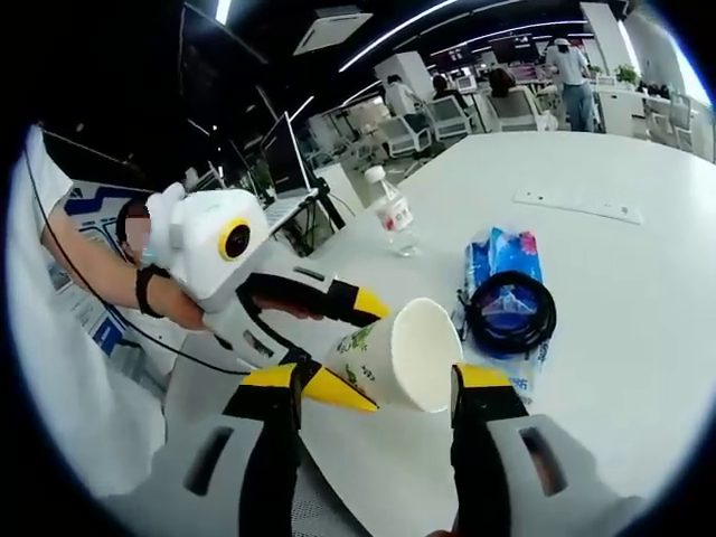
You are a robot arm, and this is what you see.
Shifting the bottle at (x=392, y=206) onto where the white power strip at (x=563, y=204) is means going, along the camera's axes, 0.338 m right, 0.019 m up and 0.054 m back.
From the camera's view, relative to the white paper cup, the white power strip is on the right.
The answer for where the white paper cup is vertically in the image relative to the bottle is down.
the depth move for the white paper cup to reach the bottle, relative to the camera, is farther
